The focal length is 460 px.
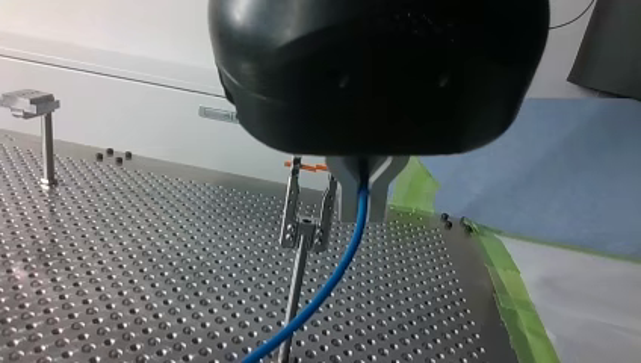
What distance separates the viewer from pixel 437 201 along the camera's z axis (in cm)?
91.6

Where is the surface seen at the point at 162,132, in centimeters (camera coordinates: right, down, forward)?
(-41.9, -16.3, 118.2)

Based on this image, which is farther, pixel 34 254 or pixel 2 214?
pixel 2 214

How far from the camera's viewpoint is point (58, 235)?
469 millimetres

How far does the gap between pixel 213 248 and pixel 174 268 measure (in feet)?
0.186

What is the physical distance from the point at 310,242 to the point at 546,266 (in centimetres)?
42.7

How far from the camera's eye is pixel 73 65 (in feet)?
3.740

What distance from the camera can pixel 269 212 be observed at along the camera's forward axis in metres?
0.611

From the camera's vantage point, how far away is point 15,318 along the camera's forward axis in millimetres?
351

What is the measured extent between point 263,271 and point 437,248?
9.65 inches

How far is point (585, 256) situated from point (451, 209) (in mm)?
265

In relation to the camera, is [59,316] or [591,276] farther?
[591,276]

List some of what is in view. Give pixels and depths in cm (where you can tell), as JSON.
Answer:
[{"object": "table", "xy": [114, 250], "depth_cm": 46.2}, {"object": "blue cable", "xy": [333, 276]}, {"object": "clip post", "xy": [304, 227], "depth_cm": 30.5}]

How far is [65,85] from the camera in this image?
1.150 m

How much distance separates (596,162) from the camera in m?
0.934

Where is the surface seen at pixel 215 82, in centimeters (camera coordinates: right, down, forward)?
(-27.6, -28.4, 115.1)

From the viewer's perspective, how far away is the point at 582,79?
1.191 m
